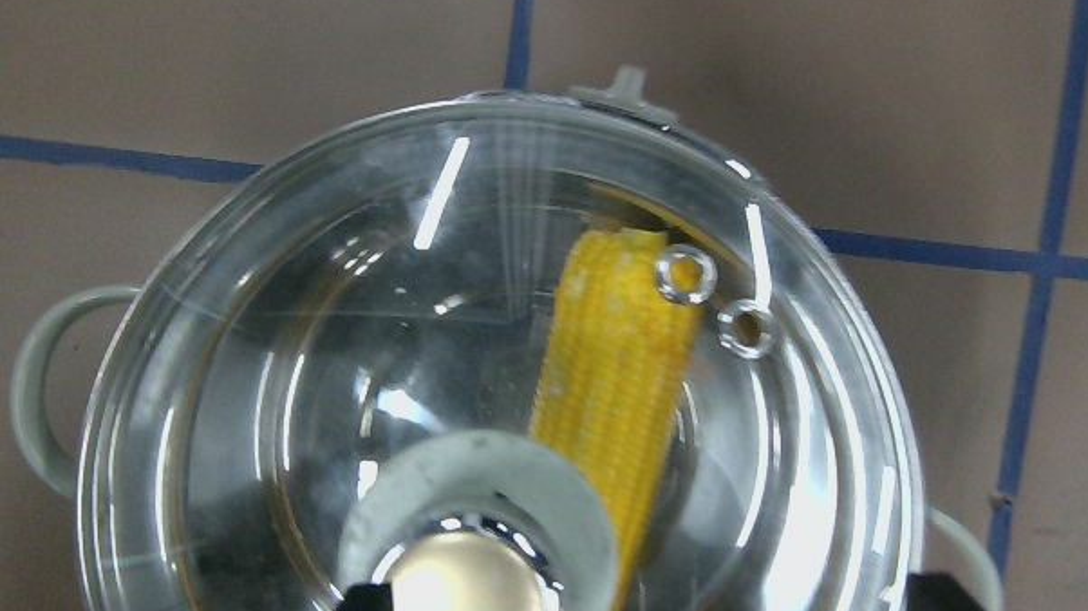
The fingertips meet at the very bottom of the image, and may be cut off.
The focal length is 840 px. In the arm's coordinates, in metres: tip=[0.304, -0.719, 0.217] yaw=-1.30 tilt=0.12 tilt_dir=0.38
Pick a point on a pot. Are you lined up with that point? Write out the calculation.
Pot: at (318, 409)
Spot straight below the gripper: (626, 471)
Offset right in the picture ~ -0.114 m
Offset up in the picture ~ 0.020 m
Picture right, in the arm's axes = (cos(yaw), sin(yaw)) = (cos(-1.30), sin(-1.30)) = (0.267, -0.964)
Picture up, in the arm's axes = (-sin(yaw), cos(yaw)) = (0.964, 0.267)
Move = offset right * picture right + offset up * picture up = -0.114 * (0.267, -0.964) + 0.020 * (0.964, 0.267) = (-0.011, 0.115) m
Target = tip + move = (0.304, -0.719) + (-0.011, 0.115) = (0.293, -0.604) m
Length of the move = sqrt((-0.011)**2 + 0.115**2) = 0.116 m
Lined up (within 0.02 m)? 0.116 >= 0.02, so no
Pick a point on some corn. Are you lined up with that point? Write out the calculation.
Corn: at (620, 338)
Spot straight below the gripper: (626, 471)
Offset right in the picture ~ -0.001 m
Offset up in the picture ~ 0.045 m
Picture right, in the arm's axes = (cos(yaw), sin(yaw)) = (cos(-1.30), sin(-1.30)) = (0.267, -0.964)
Picture up, in the arm's axes = (-sin(yaw), cos(yaw)) = (0.964, 0.267)
Move = offset right * picture right + offset up * picture up = -0.001 * (0.267, -0.964) + 0.045 * (0.964, 0.267) = (0.043, 0.013) m
Target = tip + move = (0.304, -0.719) + (0.043, 0.013) = (0.347, -0.706) m
Length of the move = sqrt(0.043**2 + 0.013**2) = 0.045 m
Lined up (within 0.02 m)? 0.045 >= 0.02, so no
